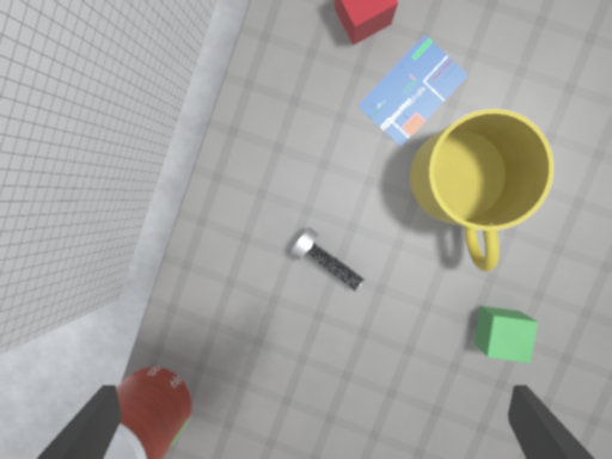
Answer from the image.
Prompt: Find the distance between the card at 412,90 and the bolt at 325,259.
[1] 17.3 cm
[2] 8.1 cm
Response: 1

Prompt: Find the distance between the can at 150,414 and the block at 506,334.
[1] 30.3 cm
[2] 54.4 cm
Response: 1

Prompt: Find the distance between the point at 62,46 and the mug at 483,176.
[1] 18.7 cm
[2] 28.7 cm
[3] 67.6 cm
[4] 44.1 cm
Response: 3

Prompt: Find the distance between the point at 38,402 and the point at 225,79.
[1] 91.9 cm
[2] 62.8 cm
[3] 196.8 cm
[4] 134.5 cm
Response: 4

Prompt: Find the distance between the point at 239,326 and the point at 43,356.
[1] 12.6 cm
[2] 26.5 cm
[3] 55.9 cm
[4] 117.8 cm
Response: 4

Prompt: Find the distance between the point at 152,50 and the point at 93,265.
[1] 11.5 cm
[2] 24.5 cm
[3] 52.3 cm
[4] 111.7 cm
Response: 3

